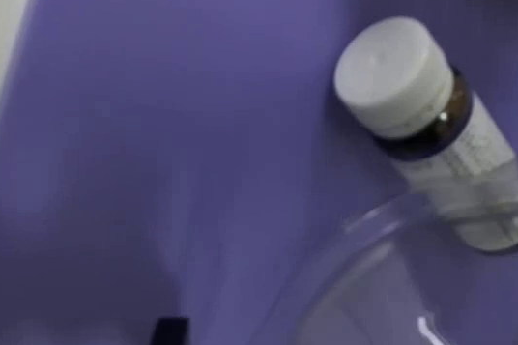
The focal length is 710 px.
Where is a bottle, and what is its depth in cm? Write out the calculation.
Position in the image: (410, 98)
Edges: (382, 148), (467, 84)
Apparent span = sqrt((467 - 382)^2 + (148 - 84)^2) = 106 px
Real span: about 2.3 cm
Depth = focal length * real span / apparent span = 710 * 2.3 / 106 = 15.4 cm
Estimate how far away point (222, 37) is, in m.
0.14
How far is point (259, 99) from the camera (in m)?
0.15
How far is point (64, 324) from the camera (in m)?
0.15
